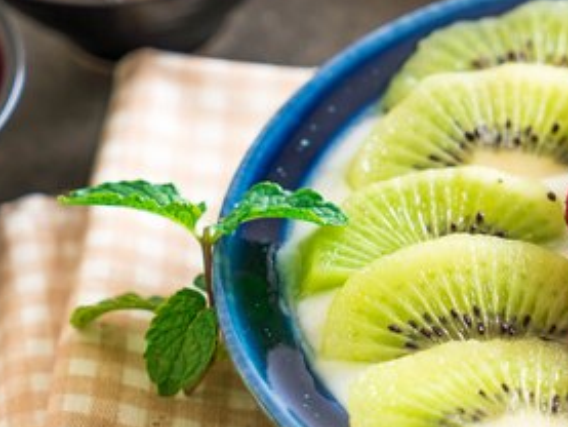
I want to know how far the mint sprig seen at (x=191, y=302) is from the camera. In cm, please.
42.2 cm
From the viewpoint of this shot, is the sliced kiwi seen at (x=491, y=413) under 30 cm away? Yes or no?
no
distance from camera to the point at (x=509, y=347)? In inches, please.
15.0 in
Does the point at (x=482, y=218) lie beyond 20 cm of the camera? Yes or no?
yes
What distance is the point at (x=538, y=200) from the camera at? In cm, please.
41.0 cm
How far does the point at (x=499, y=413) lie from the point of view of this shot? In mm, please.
373 mm
